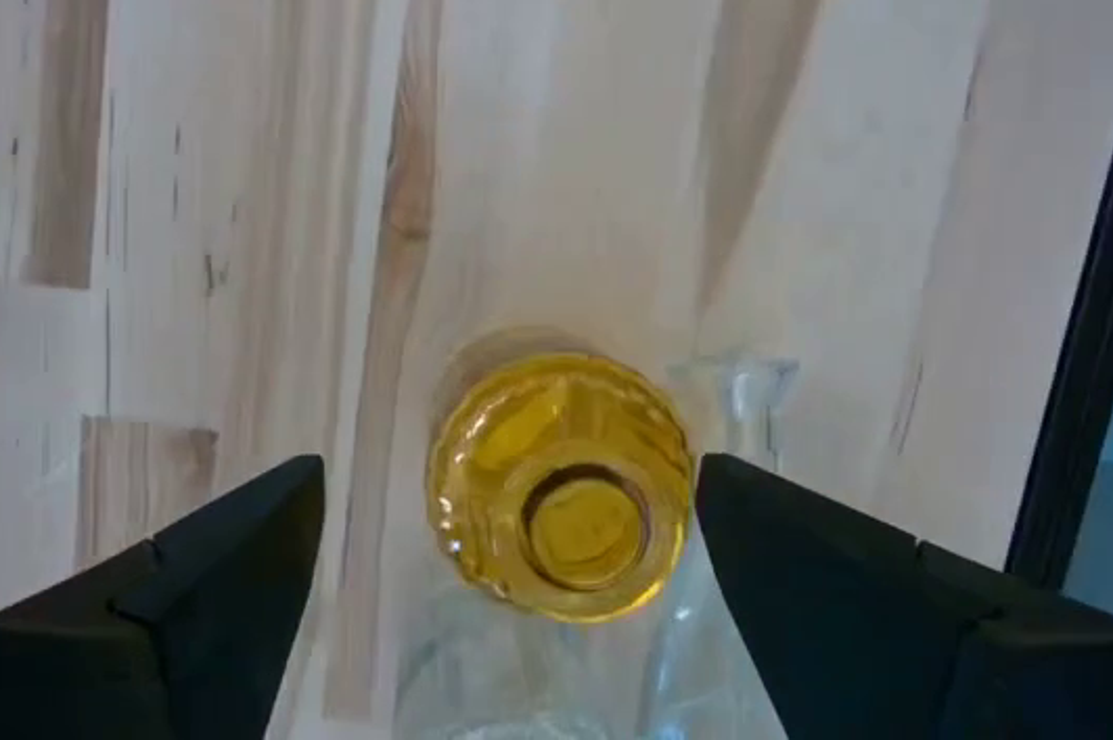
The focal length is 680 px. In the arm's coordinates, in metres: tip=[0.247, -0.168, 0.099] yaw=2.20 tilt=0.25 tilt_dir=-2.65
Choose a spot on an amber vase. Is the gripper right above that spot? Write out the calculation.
Amber vase: pixel (563, 490)
Spot straight below the gripper: (504, 448)
Error right in the picture: about 0.011 m
Error up in the picture: about -0.008 m
Picture right, in the arm's axes = (cos(yaw), sin(yaw)) = (cos(2.20), sin(2.20)) = (-0.589, 0.808)
Picture up, in the arm's axes = (-sin(yaw), cos(yaw)) = (-0.808, -0.589)
Move = error right * picture right + error up * picture up = 0.011 * (-0.589, 0.808) + (-0.008) * (-0.808, -0.589) = (0.000, 0.014) m
Target = tip + move = (0.247, -0.168) + (0.000, 0.014) = (0.247, -0.154) m
Length of the move = sqrt(0.000^2 + 0.014^2) = 0.014 m
Lined up (within 0.02 m)? 0.014 < 0.02, so yes
